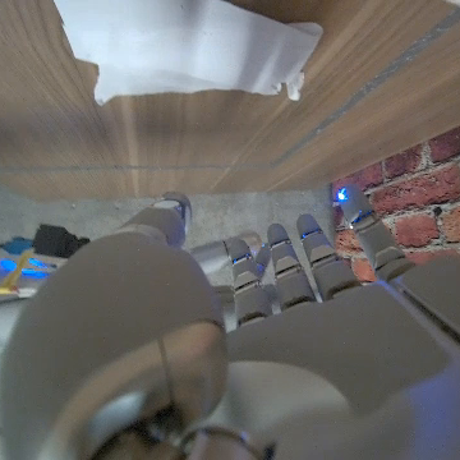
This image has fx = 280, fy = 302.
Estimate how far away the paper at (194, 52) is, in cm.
22.7
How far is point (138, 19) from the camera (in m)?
0.194
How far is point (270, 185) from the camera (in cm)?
73.7
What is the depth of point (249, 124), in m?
0.376
